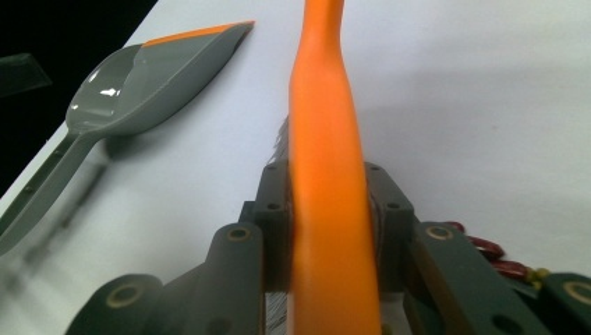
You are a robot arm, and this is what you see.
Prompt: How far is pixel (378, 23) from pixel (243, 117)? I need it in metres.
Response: ~0.107 m

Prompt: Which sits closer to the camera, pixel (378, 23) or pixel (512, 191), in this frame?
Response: pixel (512, 191)

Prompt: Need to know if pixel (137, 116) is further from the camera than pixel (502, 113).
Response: yep

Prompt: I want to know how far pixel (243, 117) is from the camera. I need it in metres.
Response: ~0.209 m

